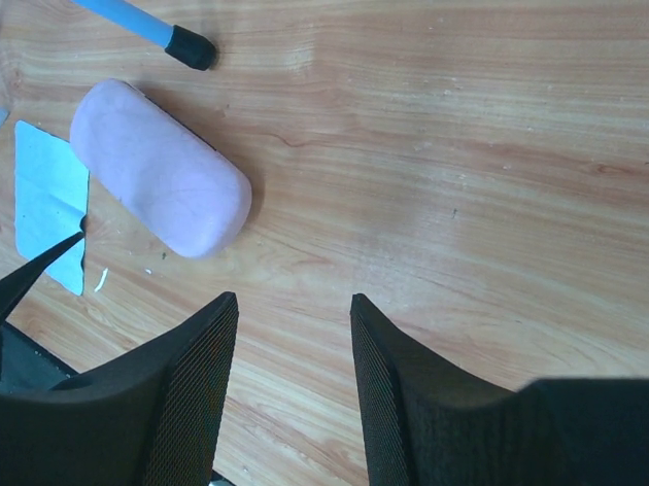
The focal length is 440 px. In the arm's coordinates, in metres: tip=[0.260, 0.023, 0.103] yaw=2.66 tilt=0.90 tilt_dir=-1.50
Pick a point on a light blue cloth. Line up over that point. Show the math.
Light blue cloth: pixel (52, 177)
Going straight down, the gripper lands at: (398, 262)
Error right in the image ≈ -0.345 m
Error up in the image ≈ 0.045 m
Image right, in the arm's axes = (cos(yaw), sin(yaw)) = (cos(2.66), sin(2.66)) = (-0.886, 0.463)
Image up, in the arm's axes = (-sin(yaw), cos(yaw)) = (-0.463, -0.886)
Move = error right · image right + error up · image up = -0.345 · (-0.886, 0.463) + 0.045 · (-0.463, -0.886) = (0.285, -0.200) m
New position = tip + move = (0.260, 0.023) + (0.285, -0.200) = (0.545, -0.177) m
Length of the move = √(0.285² + (-0.200)²) = 0.348 m
Lined up already (within 0.02 m)? 0.348 ≥ 0.02, so no
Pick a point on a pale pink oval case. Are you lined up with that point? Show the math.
Pale pink oval case: pixel (161, 170)
Going straight down, the gripper lands at: (398, 262)
Error right in the image ≈ -0.141 m
Error up in the image ≈ 0.048 m
Image right, in the arm's axes = (cos(yaw), sin(yaw)) = (cos(2.66), sin(2.66)) = (-0.886, 0.463)
Image up, in the arm's axes = (-sin(yaw), cos(yaw)) = (-0.463, -0.886)
Move = error right · image right + error up · image up = -0.141 · (-0.886, 0.463) + 0.048 · (-0.463, -0.886) = (0.103, -0.108) m
New position = tip + move = (0.260, 0.023) + (0.103, -0.108) = (0.363, -0.085) m
Length of the move = √(0.103² + (-0.108)²) = 0.149 m
Lined up (within 0.02 m)? 0.149 ≥ 0.02, so no
